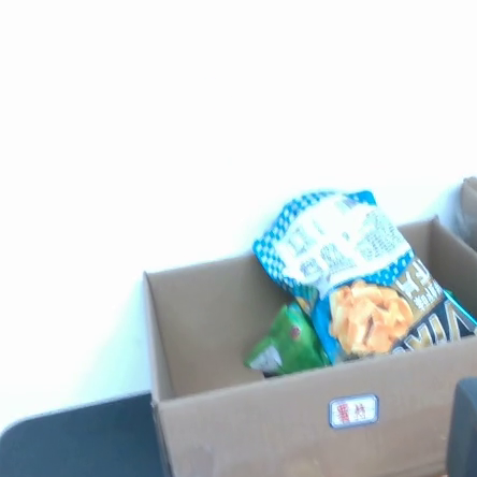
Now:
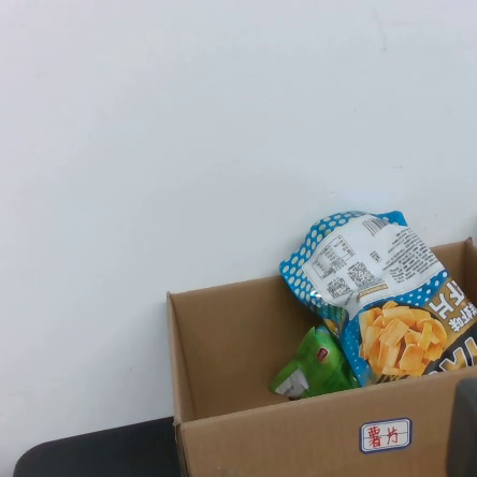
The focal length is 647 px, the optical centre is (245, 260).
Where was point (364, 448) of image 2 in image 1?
[333, 423]
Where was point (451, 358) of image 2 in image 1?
[416, 335]
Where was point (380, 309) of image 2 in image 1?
[350, 288]
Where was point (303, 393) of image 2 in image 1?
[277, 368]
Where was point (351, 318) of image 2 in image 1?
[322, 297]
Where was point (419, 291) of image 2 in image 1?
[386, 270]
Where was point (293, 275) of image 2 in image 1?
[266, 254]
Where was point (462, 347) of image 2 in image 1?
[426, 324]
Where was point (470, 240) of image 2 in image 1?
[436, 218]
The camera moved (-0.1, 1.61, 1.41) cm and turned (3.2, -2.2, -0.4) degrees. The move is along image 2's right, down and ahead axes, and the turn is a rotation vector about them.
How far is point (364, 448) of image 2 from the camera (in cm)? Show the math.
In image 1: (333, 423)
Lens distortion: small
Without the rotation = (333, 423) rotated by (-3.2, 2.2, 0.4) degrees = (359, 464)
Shift in y = 464 - 448 = 16 px
Pixels from centre = 464 - 260 = 204 px
Depth = (focal length * move down - pixels from centre * move ahead) / shift = (647 * 1.61 - 204 * 1.41) / 16 = (1041.67 - 287.64) / 16 = 754.03 / 16 = 47.1 cm
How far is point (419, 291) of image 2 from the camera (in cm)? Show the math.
In image 1: (386, 270)
Lens distortion: small
Without the rotation = (386, 270) rotated by (-3.2, 2.2, 0.4) degrees = (412, 308)
Shift in y = 308 - 291 = 17 px
Pixels from centre = 308 - 260 = 48 px
Depth = (focal length * move down - pixels from centre * move ahead) / shift = (647 * 1.61 - 48 * 1.41) / 17 = (1041.67 - 67.68) / 17 = 973.99 / 17 = 57.3 cm
